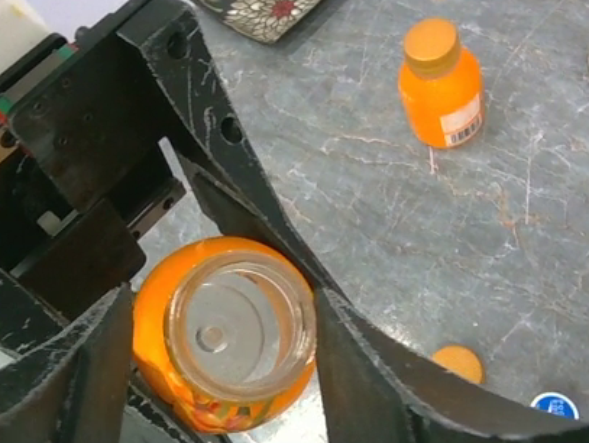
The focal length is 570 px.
**Question:** Please compute the straight-line distance between pixel (203, 424) and pixel (485, 139).
Options: 91.0 centimeters | 41.8 centimeters | 198.0 centimeters | 19.2 centimeters
**Answer:** 41.8 centimeters

**Question:** Please compute the straight-line distance between pixel (217, 122) and pixel (290, 271).
Options: 5.2 centimeters | 3.7 centimeters
**Answer:** 5.2 centimeters

**Question:** Please compute the straight-line distance between pixel (514, 362) and pixel (61, 107).
Options: 21.0 centimeters | 11.3 centimeters | 39.1 centimeters | 73.0 centimeters
**Answer:** 39.1 centimeters

**Question:** checking depth order, pixel (96, 361) or pixel (203, 424) nearer the camera?
Options: pixel (96, 361) | pixel (203, 424)
**Answer:** pixel (96, 361)

